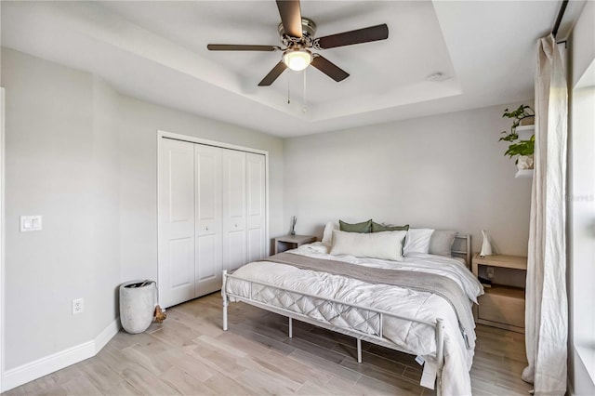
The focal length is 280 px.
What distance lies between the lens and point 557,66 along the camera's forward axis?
178 cm

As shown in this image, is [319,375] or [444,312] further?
[319,375]

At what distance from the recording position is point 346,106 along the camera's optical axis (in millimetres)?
3645

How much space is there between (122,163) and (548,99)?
369cm

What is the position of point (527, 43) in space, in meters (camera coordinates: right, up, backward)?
(1.62, 1.09, -1.94)

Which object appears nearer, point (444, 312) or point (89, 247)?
point (444, 312)

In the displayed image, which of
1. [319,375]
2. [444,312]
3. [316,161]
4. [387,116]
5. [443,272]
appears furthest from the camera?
[316,161]

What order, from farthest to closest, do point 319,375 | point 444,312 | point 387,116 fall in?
1. point 387,116
2. point 319,375
3. point 444,312

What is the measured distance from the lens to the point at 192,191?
142 inches

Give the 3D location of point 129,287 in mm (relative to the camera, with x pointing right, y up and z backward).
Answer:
(-1719, -919, -2830)

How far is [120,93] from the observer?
288 cm

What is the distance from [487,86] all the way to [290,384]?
3.18 m

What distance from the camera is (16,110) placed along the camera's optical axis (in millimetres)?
2029

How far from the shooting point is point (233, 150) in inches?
164

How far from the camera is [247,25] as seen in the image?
208cm

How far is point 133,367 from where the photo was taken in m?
2.21

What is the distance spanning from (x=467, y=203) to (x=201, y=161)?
3.45 meters

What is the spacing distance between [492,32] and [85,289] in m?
3.66

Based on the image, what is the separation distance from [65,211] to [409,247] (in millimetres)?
3479

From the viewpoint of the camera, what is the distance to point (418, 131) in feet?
12.3

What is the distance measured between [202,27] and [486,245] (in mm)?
3531

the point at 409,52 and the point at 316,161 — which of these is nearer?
the point at 409,52

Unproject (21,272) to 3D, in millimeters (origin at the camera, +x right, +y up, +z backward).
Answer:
(-2042, -554, -2047)
